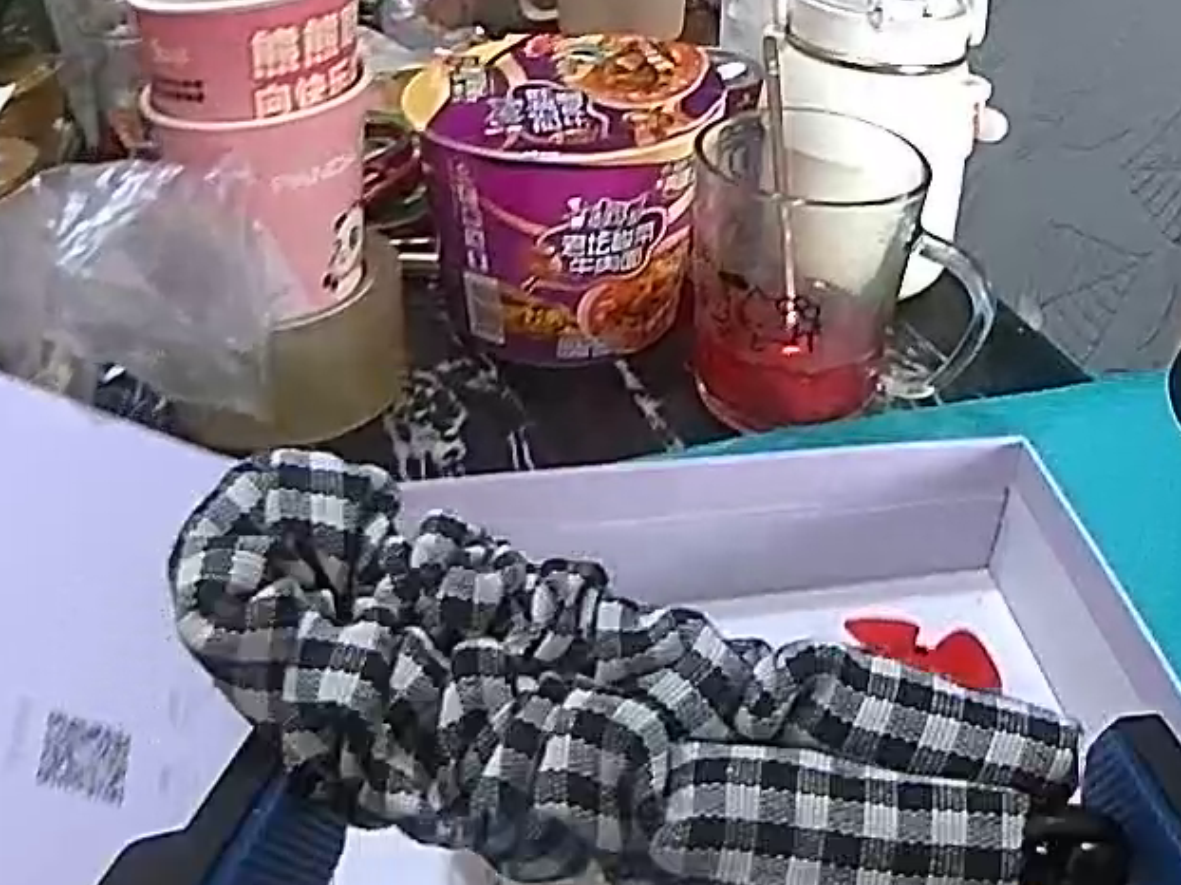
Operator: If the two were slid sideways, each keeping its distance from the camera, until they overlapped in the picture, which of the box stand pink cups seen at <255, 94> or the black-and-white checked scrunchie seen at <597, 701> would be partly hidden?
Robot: the box stand pink cups
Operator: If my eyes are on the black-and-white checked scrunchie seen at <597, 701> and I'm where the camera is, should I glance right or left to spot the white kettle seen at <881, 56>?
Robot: right
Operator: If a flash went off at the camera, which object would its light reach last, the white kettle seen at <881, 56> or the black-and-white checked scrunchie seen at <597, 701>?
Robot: the white kettle
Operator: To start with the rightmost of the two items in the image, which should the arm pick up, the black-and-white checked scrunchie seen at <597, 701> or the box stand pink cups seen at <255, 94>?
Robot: the black-and-white checked scrunchie
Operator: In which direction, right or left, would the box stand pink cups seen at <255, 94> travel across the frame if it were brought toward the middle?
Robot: right
